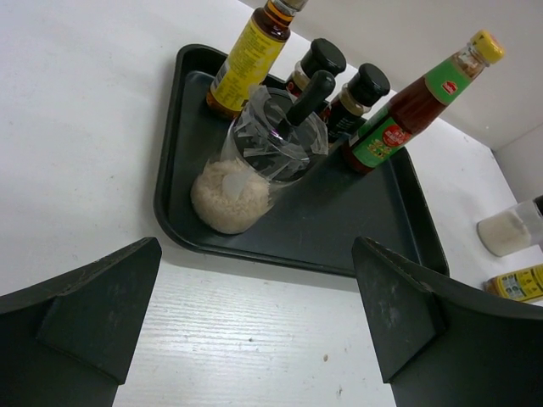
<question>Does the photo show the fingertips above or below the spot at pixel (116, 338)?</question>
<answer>above</answer>
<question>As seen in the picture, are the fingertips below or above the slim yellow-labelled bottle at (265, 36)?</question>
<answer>below</answer>
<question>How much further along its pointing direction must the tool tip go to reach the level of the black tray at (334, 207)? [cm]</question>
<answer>~15.4 cm</answer>
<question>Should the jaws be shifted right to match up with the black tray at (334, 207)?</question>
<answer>yes</answer>
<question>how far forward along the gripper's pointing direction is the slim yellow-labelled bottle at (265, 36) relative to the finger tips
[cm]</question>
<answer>~20.3 cm</answer>
